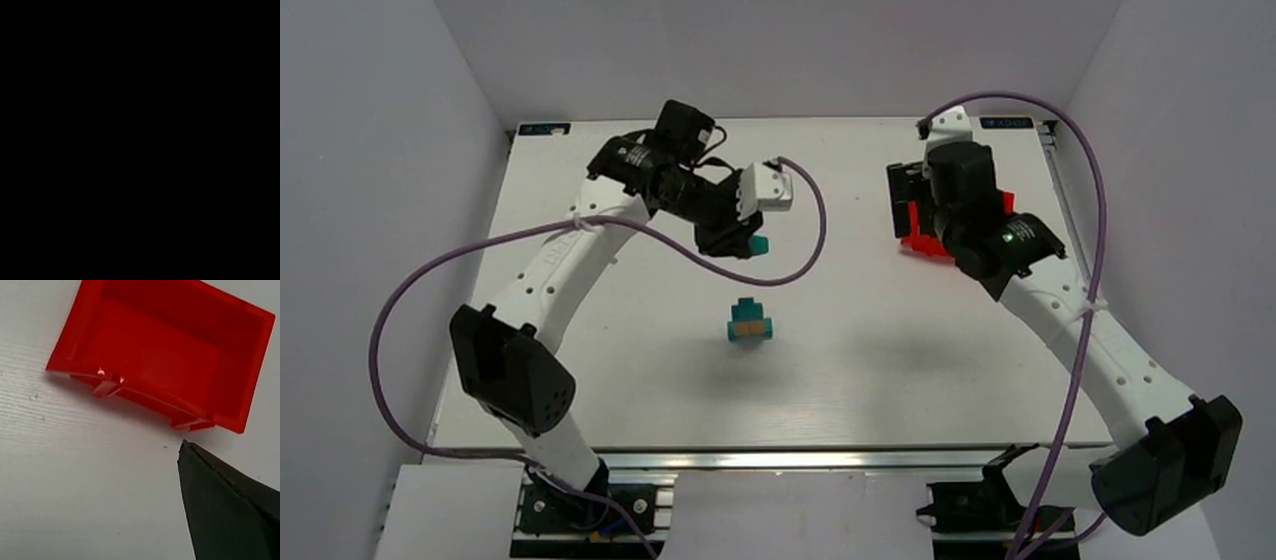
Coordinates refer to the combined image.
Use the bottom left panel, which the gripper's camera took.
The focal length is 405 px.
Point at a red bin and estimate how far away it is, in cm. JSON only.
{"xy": [160, 343], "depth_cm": 42.9}
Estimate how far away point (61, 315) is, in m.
0.414
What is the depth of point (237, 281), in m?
0.459
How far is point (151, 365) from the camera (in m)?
0.424
